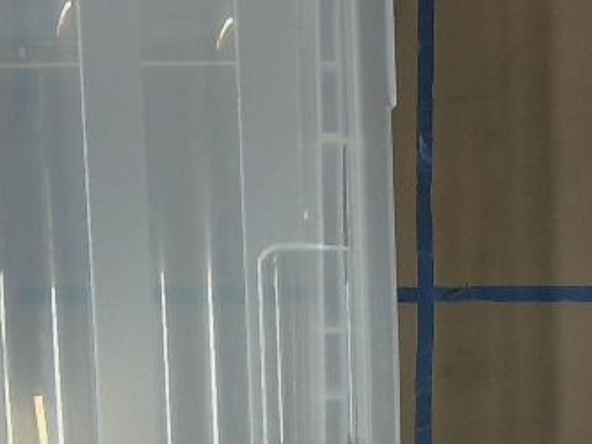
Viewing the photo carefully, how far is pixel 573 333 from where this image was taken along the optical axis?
0.498 metres

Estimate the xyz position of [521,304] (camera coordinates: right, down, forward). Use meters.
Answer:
(0.139, 0.051, 0.499)

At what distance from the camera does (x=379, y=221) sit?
0.320 meters

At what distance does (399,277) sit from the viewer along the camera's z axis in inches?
19.76

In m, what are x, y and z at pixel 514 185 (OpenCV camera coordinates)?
(0.133, -0.022, 0.499)

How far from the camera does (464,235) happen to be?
0.501 m

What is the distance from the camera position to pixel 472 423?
50.1cm

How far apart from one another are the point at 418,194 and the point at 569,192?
0.304 ft

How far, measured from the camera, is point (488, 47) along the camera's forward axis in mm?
499

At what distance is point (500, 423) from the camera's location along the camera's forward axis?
1.641ft

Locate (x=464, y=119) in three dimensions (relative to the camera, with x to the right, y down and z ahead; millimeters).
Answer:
(102, -62, 500)

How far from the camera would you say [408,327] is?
503 mm

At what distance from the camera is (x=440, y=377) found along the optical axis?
0.502 metres
